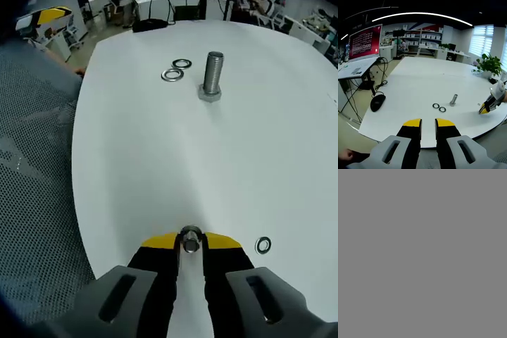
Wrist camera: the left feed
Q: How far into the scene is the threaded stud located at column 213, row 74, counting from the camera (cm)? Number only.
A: 14
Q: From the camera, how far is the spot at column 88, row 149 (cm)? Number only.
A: 18
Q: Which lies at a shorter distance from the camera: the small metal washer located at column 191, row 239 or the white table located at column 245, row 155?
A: small metal washer
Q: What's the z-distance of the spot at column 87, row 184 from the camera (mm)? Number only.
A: 160
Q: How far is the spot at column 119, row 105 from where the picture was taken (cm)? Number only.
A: 19
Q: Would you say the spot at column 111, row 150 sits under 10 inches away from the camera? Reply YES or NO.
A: YES
